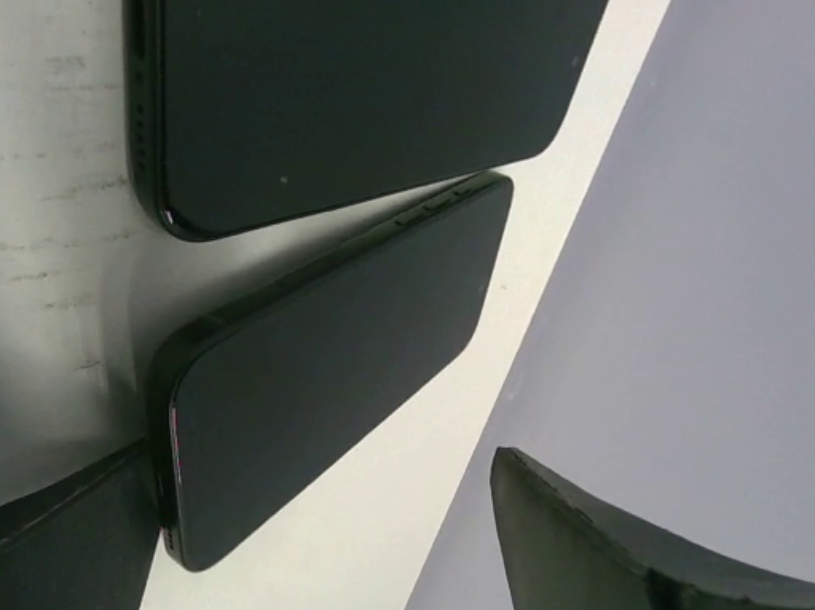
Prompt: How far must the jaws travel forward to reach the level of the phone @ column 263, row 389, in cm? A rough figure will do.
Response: The phone @ column 263, row 389: 1cm.

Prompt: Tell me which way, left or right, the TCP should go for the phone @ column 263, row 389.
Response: Easy: left.

